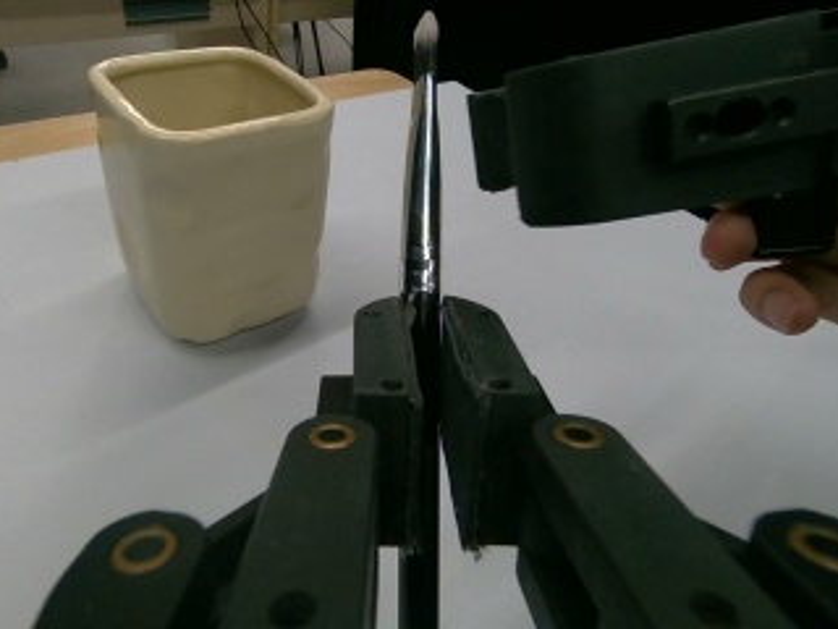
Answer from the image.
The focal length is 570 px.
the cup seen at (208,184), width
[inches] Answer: Around 3.7 in.
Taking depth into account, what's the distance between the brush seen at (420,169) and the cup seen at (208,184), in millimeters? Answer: Around 135 mm.
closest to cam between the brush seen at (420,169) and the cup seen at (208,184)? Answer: The brush.
